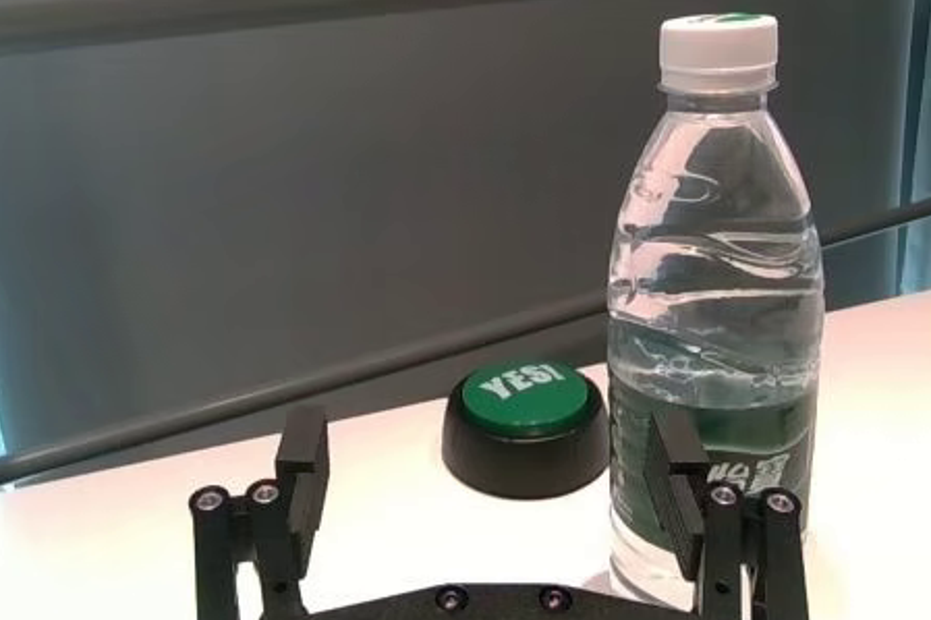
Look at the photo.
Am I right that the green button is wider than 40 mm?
yes
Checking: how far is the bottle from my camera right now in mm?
The depth is 219 mm.
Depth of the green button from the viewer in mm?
399 mm, roughly.
